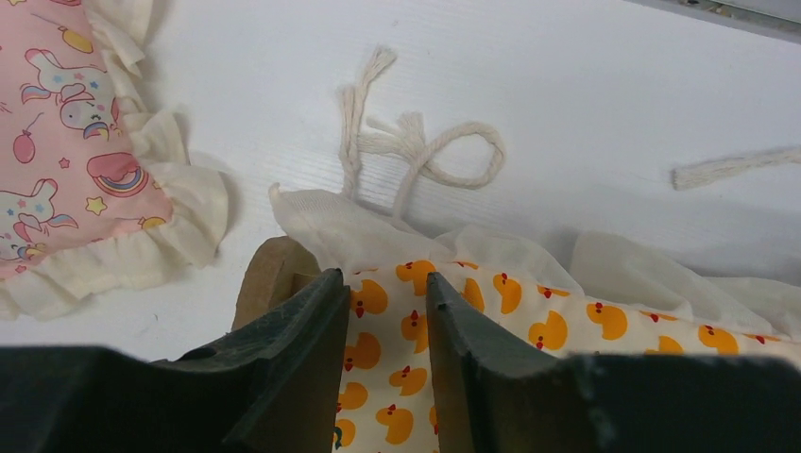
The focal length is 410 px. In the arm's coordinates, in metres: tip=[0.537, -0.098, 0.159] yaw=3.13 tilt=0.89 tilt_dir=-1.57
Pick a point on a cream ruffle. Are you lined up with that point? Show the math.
Cream ruffle: at (131, 261)
Spot straight below the gripper: (384, 278)
Error right in the picture ≈ -0.171 m
Error up in the picture ≈ -0.004 m
Picture right, in the arm's axes = (cos(yaw), sin(yaw)) = (cos(3.13), sin(3.13)) = (-1.000, 0.012)
Picture up, in the arm's axes = (-sin(yaw), cos(yaw)) = (-0.012, -1.000)
Move = error right × picture right + error up × picture up = -0.171 × (-1.000, 0.012) + (-0.004) × (-0.012, -1.000) = (0.171, 0.002) m
Goal = tip + move = (0.537, -0.098) + (0.171, 0.002) = (0.708, -0.096) m
Distance to move = √(0.171² + 0.002²) = 0.171 m
Lined up (within 0.02 m)? 0.171 ≥ 0.02, so no
